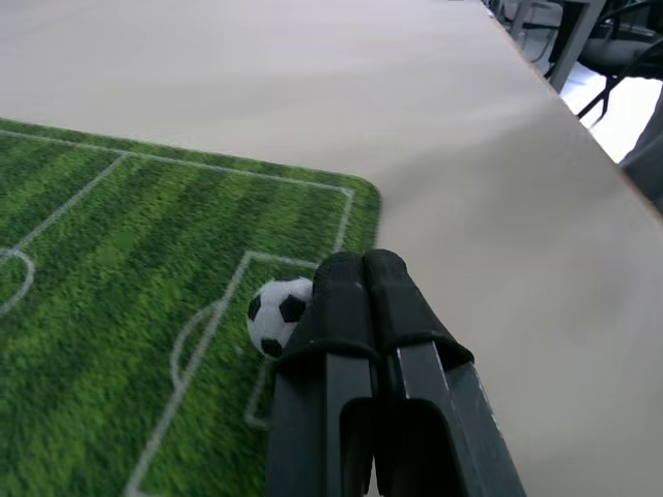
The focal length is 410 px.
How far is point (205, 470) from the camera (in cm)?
9.3
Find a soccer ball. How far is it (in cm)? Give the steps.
Position in the image: (277, 308)
Edge pixels: (255, 346), (291, 281)
Apparent size = √((291 - 255)² + (346 - 281)²) = 74 px
Physical size ≈ 2.0 cm
Distance = focal length · physical size / apparent size = 410 · 2.0 / 74 = 11.1 cm
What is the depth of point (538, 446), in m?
0.104
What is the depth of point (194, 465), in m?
0.094
